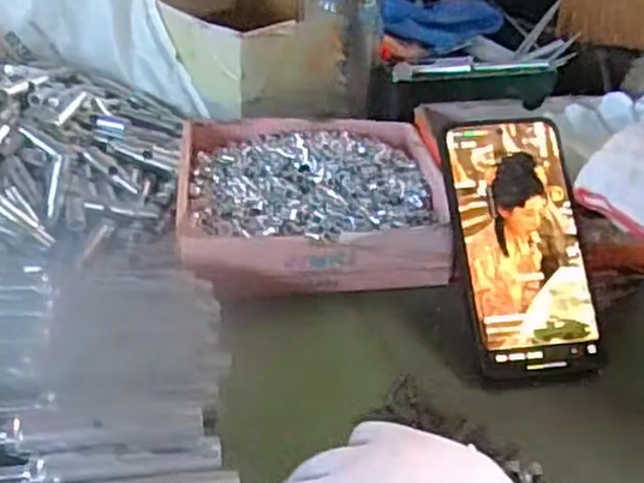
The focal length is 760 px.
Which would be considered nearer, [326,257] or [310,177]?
[326,257]

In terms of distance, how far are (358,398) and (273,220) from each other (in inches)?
4.94

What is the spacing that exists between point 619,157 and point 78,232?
0.35 meters

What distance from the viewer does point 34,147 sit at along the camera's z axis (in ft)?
1.81

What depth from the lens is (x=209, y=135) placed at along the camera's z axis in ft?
1.80

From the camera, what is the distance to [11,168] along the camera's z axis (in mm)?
539

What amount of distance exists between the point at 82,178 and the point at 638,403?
0.39 metres

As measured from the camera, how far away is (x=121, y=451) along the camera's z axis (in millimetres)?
359

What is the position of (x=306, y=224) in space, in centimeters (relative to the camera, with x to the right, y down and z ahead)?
(-0.9, -1.1, 47.7)

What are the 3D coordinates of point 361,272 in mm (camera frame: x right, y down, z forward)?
(24, 19, 472)

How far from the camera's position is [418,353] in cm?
44.5

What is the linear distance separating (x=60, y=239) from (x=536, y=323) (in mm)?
310

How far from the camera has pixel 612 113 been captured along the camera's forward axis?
0.59 metres

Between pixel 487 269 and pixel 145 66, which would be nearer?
pixel 487 269

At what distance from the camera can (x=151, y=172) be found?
567 millimetres

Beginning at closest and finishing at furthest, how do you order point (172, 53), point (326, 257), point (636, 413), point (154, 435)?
point (154, 435)
point (636, 413)
point (326, 257)
point (172, 53)

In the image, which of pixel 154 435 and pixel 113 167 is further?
pixel 113 167

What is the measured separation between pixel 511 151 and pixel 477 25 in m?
0.23

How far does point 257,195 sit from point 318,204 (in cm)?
4.0

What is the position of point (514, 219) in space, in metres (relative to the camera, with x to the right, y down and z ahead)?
(0.116, -0.013, 0.463)

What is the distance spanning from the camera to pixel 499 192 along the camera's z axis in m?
0.47

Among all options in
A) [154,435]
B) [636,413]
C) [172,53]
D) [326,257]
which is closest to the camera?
[154,435]

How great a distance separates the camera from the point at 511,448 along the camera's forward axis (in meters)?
0.40
